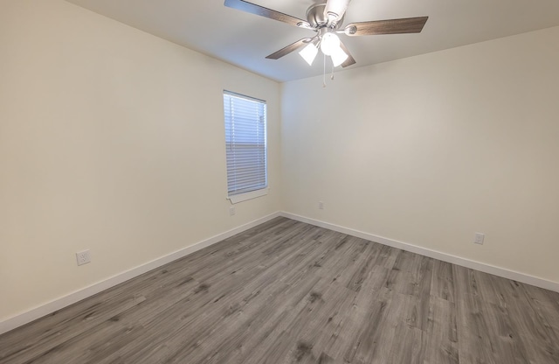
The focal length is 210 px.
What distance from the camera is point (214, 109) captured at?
2746 millimetres

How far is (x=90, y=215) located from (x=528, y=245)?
4.19 meters

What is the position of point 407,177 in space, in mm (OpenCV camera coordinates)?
(1632, -61, 2697)

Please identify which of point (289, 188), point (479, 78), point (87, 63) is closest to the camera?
point (87, 63)

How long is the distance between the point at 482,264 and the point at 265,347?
2.50 meters

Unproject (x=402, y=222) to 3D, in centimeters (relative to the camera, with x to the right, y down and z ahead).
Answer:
(162, 54, 280)

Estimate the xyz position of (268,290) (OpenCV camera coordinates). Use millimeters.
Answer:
(-104, 1032, 2023)

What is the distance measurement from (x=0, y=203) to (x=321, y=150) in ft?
10.9

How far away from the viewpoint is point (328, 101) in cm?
322

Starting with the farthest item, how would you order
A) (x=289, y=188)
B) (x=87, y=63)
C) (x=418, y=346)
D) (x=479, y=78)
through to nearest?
(x=289, y=188) > (x=479, y=78) > (x=87, y=63) > (x=418, y=346)

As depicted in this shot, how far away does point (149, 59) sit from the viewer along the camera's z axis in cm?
212

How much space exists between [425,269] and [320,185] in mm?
1756

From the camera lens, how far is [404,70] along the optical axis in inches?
101

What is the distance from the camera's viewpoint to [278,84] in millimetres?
3689

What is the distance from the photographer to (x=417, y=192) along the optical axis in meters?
2.64

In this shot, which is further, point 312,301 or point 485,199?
point 485,199

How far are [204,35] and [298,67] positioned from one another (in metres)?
1.29

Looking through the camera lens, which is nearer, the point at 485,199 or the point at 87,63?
the point at 87,63

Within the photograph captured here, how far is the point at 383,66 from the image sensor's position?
8.86 feet

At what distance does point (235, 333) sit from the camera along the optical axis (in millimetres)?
1554

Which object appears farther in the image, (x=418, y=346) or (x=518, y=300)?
(x=518, y=300)

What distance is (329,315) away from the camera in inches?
68.2

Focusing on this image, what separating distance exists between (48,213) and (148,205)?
2.35ft
